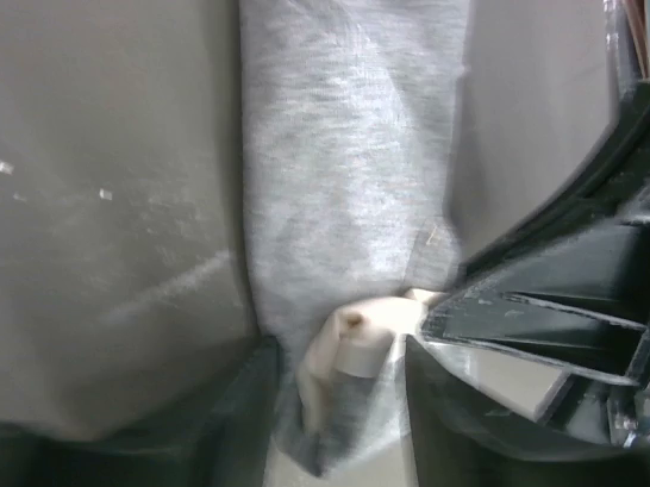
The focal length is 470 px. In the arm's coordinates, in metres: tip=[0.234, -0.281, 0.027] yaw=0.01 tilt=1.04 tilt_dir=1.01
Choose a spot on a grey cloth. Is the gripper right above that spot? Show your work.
Grey cloth: pixel (350, 106)
Spot straight below the gripper: (330, 344)
Error right in the picture ~ 0.004 m
Error up in the picture ~ 0.076 m
Picture right, in the arm's axes = (cos(yaw), sin(yaw)) = (cos(0.01), sin(0.01)) = (1.000, 0.010)
Picture up, in the arm's axes = (-sin(yaw), cos(yaw)) = (-0.010, 1.000)
Move = error right * picture right + error up * picture up = 0.004 * (1.000, 0.010) + 0.076 * (-0.010, 1.000) = (0.003, 0.076) m
Target = tip + move = (0.234, -0.281) + (0.003, 0.076) = (0.237, -0.205) m
Distance to move = sqrt(0.003**2 + 0.076**2) = 0.076 m
Lined up (within 0.02 m)? 0.076 >= 0.02, so no
